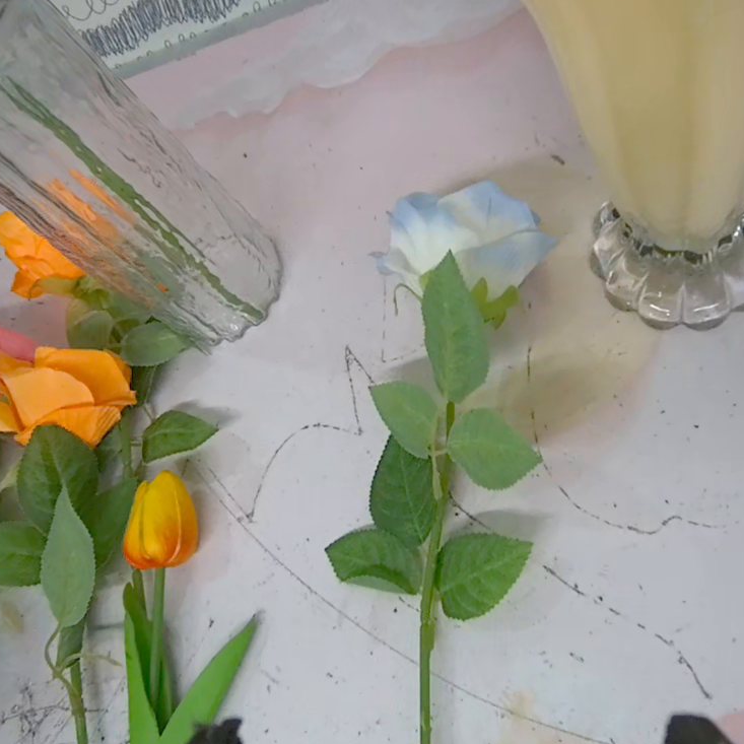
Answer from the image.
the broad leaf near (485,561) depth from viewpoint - 29.8cm.
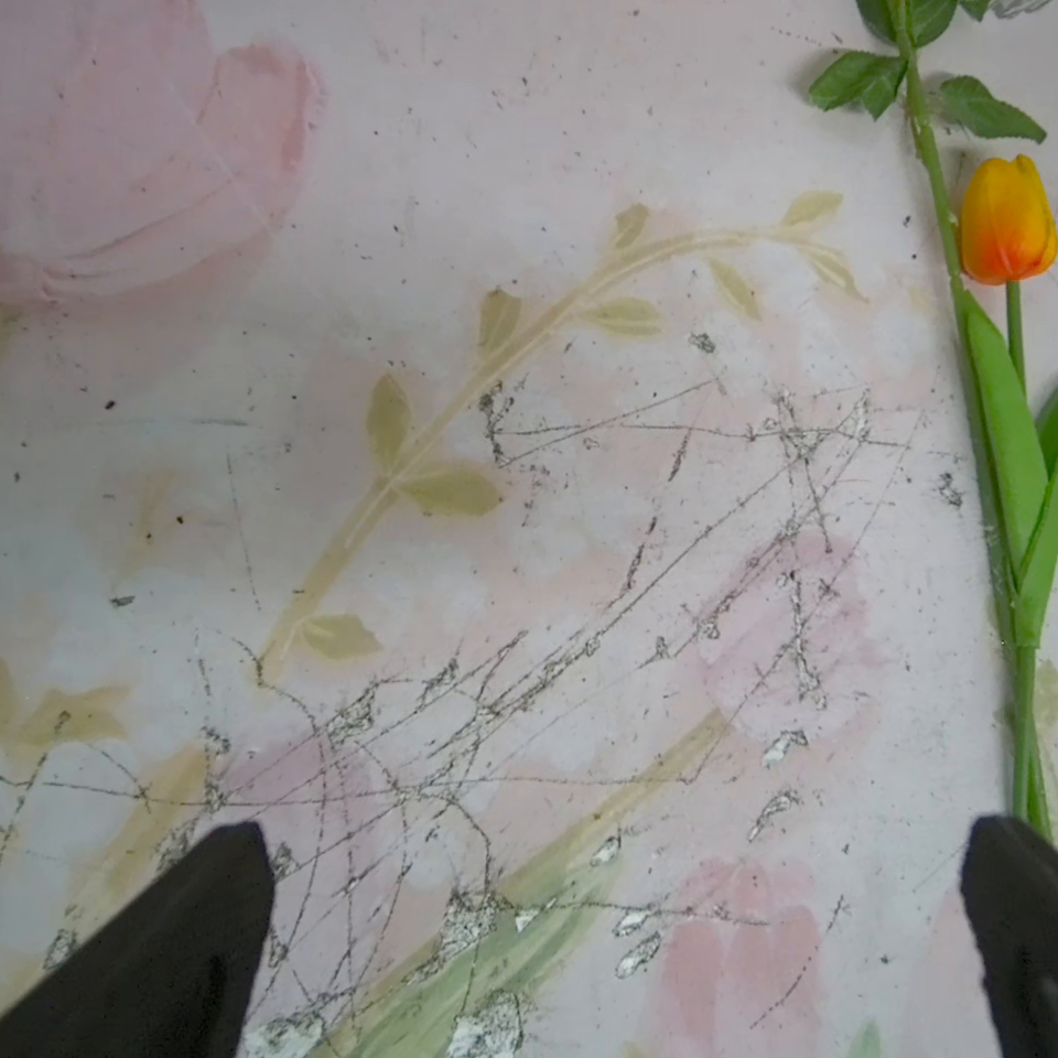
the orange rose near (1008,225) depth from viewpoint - 27.0cm.
